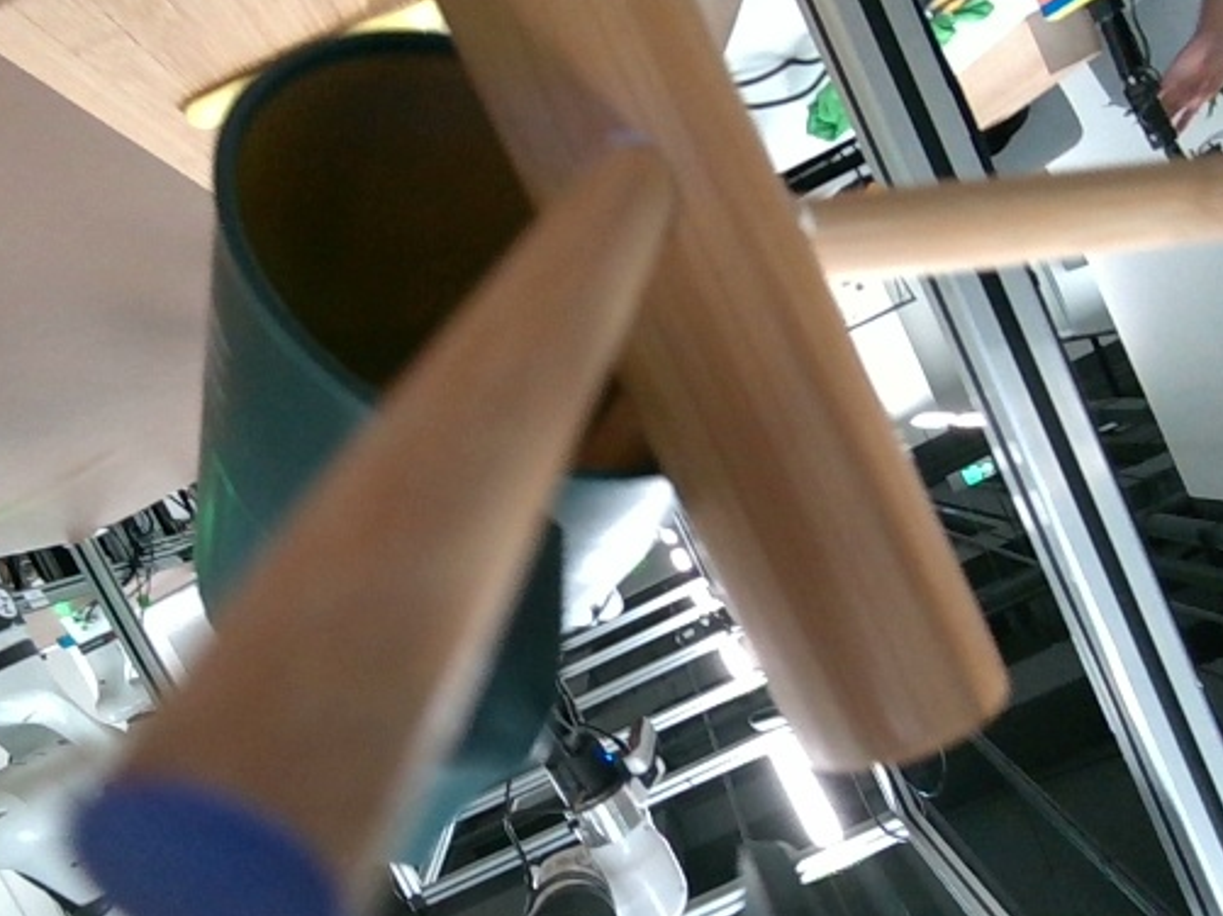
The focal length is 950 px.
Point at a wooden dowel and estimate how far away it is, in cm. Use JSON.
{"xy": [588, 49], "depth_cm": 9.0}
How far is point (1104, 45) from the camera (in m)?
1.34
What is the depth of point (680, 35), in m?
0.09
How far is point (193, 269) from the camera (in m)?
0.72
